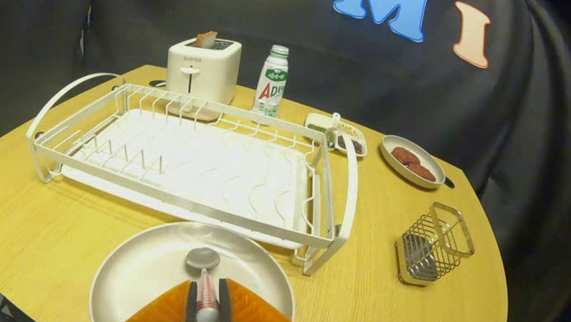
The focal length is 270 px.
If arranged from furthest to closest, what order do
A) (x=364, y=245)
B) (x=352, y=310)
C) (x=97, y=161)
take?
1. (x=364, y=245)
2. (x=97, y=161)
3. (x=352, y=310)

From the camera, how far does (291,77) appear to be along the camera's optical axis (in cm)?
84.0

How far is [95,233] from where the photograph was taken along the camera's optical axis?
0.816 ft

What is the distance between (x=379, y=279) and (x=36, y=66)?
1046mm

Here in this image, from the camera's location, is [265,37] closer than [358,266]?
No

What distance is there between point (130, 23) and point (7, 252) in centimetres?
88.1

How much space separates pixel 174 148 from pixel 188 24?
589 mm

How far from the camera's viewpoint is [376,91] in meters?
0.849

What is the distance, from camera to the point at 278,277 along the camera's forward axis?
268 millimetres

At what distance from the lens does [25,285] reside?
0.500 feet

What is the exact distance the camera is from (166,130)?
0.440 meters

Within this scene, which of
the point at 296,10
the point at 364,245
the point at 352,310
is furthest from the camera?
the point at 296,10

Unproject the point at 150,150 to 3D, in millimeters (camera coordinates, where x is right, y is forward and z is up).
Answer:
(-212, 390, 21)

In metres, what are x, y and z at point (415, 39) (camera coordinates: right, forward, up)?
(0.459, 0.731, 0.447)

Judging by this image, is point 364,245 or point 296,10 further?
point 296,10

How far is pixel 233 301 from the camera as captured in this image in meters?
0.106

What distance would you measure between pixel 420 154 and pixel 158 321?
30.66 inches

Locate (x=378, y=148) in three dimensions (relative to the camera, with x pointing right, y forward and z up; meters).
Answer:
(0.255, 0.710, 0.039)

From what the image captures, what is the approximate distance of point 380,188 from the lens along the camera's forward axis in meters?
0.551

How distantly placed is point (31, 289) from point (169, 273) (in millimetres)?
163

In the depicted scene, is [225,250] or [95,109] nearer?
[225,250]

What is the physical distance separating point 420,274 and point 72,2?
118.1 cm

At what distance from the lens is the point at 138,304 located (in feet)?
0.639
